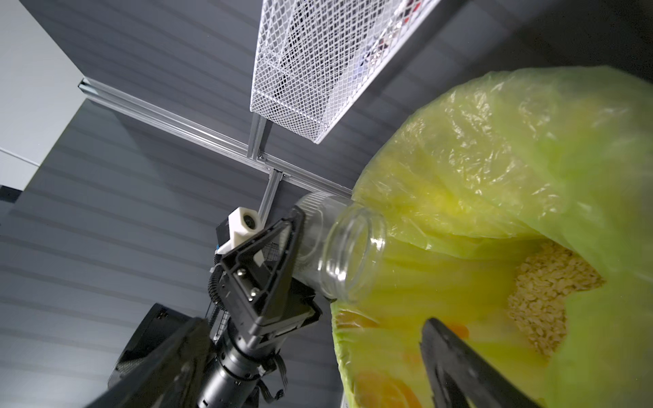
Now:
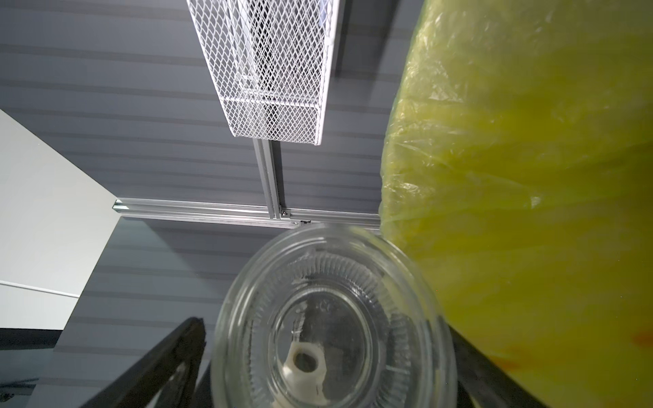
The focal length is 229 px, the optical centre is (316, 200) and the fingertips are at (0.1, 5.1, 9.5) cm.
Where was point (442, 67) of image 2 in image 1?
[413, 150]
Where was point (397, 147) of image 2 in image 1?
[369, 181]
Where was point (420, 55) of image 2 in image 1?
[404, 136]
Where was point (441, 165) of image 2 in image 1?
[390, 204]
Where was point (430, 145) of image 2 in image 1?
[389, 190]
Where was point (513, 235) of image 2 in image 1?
[409, 261]
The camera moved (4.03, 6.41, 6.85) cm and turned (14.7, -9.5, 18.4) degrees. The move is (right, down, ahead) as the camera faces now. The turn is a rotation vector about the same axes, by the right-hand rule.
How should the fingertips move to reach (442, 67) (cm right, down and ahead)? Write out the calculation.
In image 1: (413, 150)
Lens distortion: small
Without the rotation = (413, 150) rotated by (-14.7, 9.5, -18.4) degrees = (443, 172)
Disparity in y = 172 - 67 = 105 px
Pixels from centre = 172 - 200 = -28 px
Depth = (focal length * move down - pixels from centre * move ahead) / disparity = (229 * 6.41 - (-28) * 6.85) / 105 = (1467.89 - (-191.8)) / 105 = 1659.69 / 105 = 15.8 cm
Right of the camera: about 8.7 cm
Down from the camera: about -8.6 cm
Offset = (right, down, depth) - fingertips = (8.7, -8.6, 15.8) - (0.1, 5.1, 9.5) = (8.6, -13.7, 6.3) cm
If I closed now, would that point be between the fingertips? no
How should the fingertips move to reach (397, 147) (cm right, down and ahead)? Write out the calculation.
In image 1: (369, 181)
Lens distortion: small
Without the rotation = (369, 181) rotated by (-14.7, 9.5, -18.4) degrees = (411, 217)
Disparity in y = 217 - 147 = 70 px
Pixels from centre = 217 - 200 = 17 px
Depth = (focal length * move down - pixels from centre * move ahead) / disparity = (229 * 6.41 - 17 * 6.85) / 70 = (1467.89 - 116.45) / 70 = 1351.44 / 70 = 19.3 cm
Right of the camera: about 6.8 cm
Down from the camera: about -4.2 cm
Offset = (right, down, depth) - fingertips = (6.8, -4.2, 19.3) - (0.1, 5.1, 9.5) = (6.7, -9.3, 9.8) cm
If I closed now, would that point be between the fingertips? no
